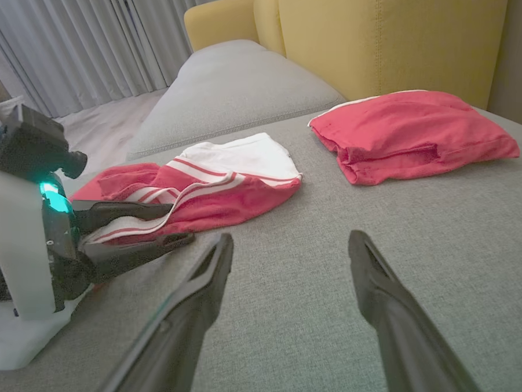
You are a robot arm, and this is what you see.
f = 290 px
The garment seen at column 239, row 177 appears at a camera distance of 25 cm.
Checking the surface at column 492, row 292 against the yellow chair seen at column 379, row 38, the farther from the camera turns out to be the yellow chair seen at column 379, row 38.
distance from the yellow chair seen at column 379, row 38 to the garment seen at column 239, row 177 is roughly 51 cm
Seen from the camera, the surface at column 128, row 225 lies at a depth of 26 cm.
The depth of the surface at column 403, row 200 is 24 cm.
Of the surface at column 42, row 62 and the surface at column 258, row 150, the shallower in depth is the surface at column 258, row 150.
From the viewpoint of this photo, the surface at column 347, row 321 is 17 cm away.
